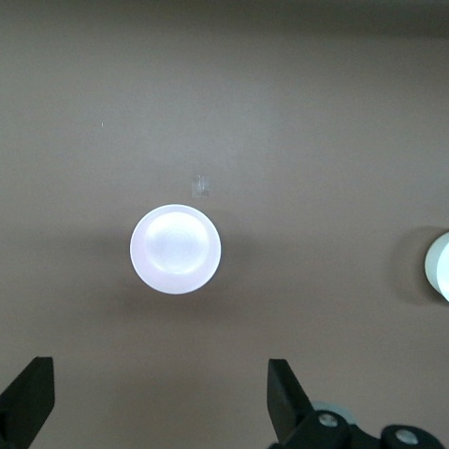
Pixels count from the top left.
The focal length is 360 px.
[request] What's the distance from my viewpoint to the pink bowl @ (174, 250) in mm? Leave out the unit.
[reply] 525
